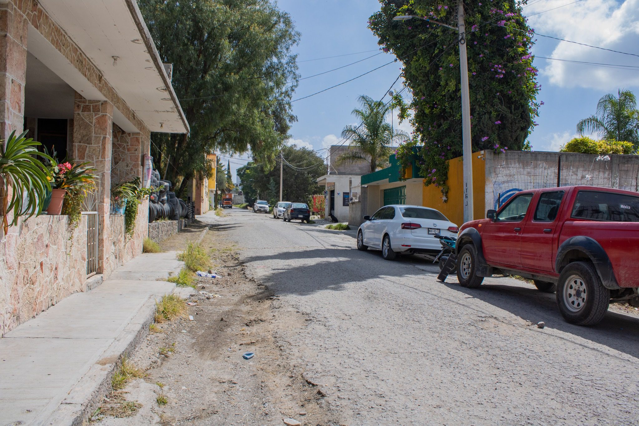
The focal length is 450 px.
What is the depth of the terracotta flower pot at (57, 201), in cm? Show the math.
Opposite edges: (59, 188), (53, 215)
Real size ≈ 34.6 cm
Size in pixels = √((59 − 53)² + (215 − 188)²) = 28 px
Depth = focal length × real size / size in pixels = 450 × 34.6 / 28 = 556.1 cm
